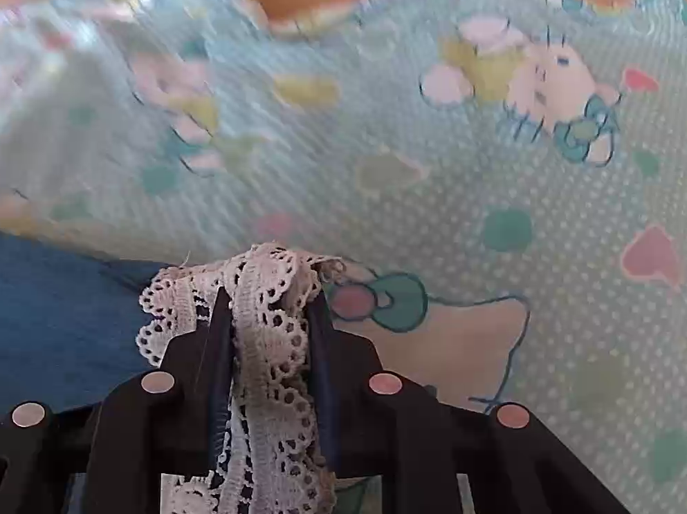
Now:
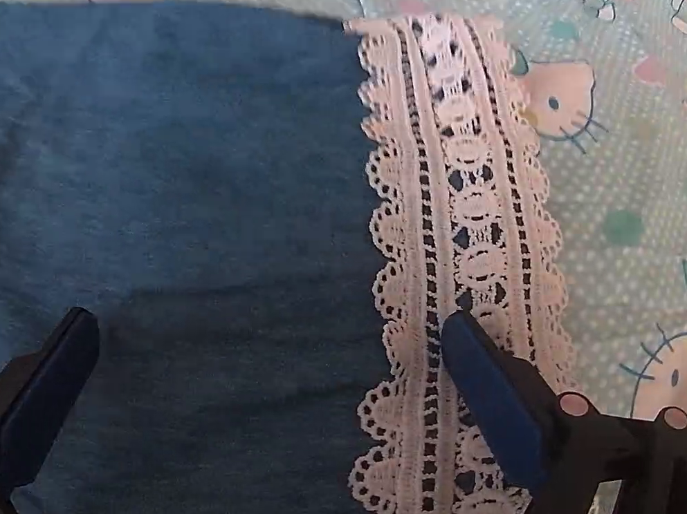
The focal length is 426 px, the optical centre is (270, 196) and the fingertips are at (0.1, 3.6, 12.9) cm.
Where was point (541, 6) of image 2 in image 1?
[485, 177]
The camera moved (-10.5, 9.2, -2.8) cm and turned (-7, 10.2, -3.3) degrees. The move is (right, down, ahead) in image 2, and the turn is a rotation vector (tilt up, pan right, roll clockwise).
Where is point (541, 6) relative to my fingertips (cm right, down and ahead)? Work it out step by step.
Same point in image 1: (485, 177)
Lens distortion: too large to triangulate
Estimated depth ≈ 20.4 cm
Right of the camera ≈ 16.8 cm
Down from the camera ≈ -11.8 cm
From the fingertips = (right, down, depth) - fingertips = (16.8, -11.8, 20.4) - (0.1, 3.6, 12.9) = (16.7, -15.4, 7.5) cm
If I closed now, would that point be between the fingertips? no
